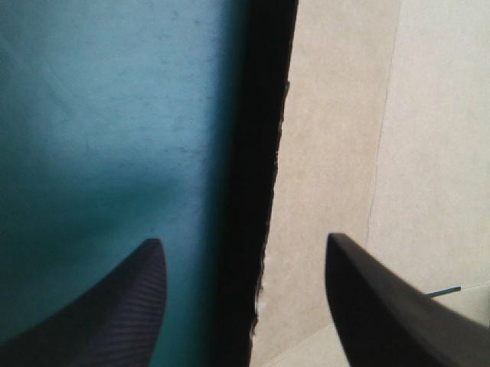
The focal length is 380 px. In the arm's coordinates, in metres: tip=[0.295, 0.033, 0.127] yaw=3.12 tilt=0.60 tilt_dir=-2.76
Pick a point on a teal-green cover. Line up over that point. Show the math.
Teal-green cover: at (118, 88)
Going straight down, the gripper lands at: (185, 227)
Error right in the image ≈ -0.025 m
Error up in the image ≈ 0.056 m
Image right, in the arm's axes = (cos(yaw), sin(yaw)) = (cos(3.12), sin(3.12)) = (-1.000, 0.022)
Image up, in the arm's axes = (-sin(yaw), cos(yaw)) = (-0.022, -1.000)
Move = error right × image right + error up × image up = -0.025 × (-1.000, 0.022) + 0.056 × (-0.022, -1.000) = (0.024, -0.057) m
Goal = tip + move = (0.295, 0.033) + (0.024, -0.057) = (0.319, -0.024) m
Distance to move = √(0.024² + (-0.057)²) = 0.062 m
Lined up before moving (within 0.02 m)? 0.062 ≥ 0.02, so no
